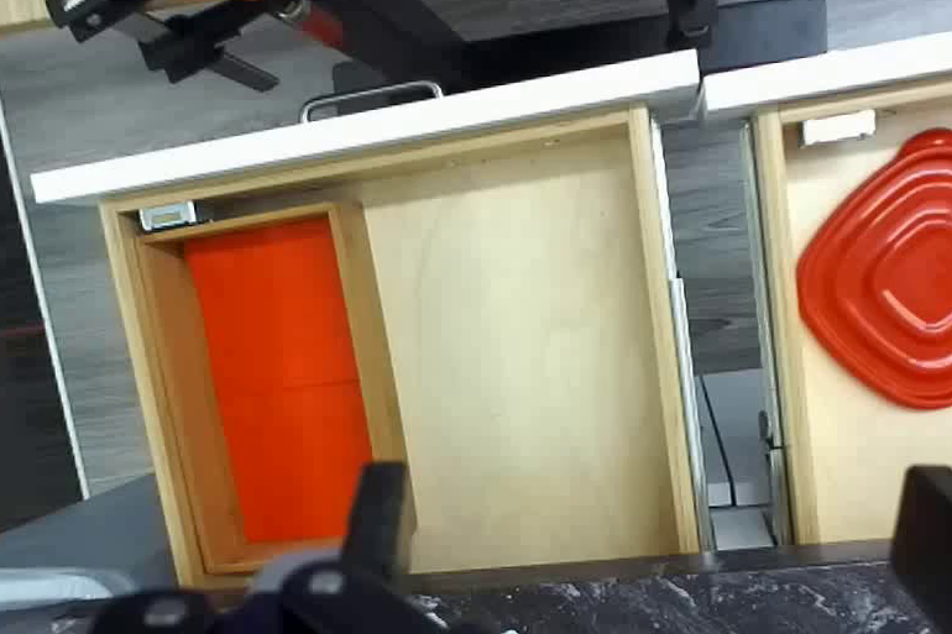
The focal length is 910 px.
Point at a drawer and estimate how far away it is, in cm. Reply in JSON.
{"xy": [488, 291], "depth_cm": 68.1}
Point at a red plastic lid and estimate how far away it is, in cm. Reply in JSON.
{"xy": [940, 262], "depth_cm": 61.4}
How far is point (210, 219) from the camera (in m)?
0.647
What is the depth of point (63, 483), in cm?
163.7
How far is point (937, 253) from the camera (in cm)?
61.3
